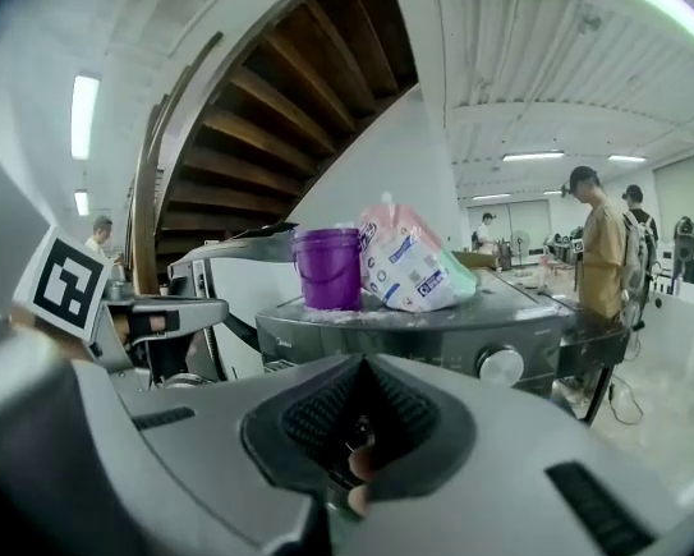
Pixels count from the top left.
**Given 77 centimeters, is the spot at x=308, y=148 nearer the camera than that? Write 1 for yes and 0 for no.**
0

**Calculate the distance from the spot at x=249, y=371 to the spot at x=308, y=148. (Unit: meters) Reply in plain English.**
Straight-line distance, the spot at x=249, y=371 to the spot at x=308, y=148: 1.684 meters.

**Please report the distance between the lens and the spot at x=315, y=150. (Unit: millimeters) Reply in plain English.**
Measured from the camera, the spot at x=315, y=150 is 1500 millimeters away.

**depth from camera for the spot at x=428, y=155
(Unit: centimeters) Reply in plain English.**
In this image, the depth of the spot at x=428, y=155 is roughly 138.7 centimeters.

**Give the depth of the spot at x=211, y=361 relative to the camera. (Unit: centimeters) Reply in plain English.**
The depth of the spot at x=211, y=361 is 68.9 centimeters.

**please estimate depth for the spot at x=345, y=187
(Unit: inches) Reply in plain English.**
The spot at x=345, y=187 is at a depth of 66.5 inches.

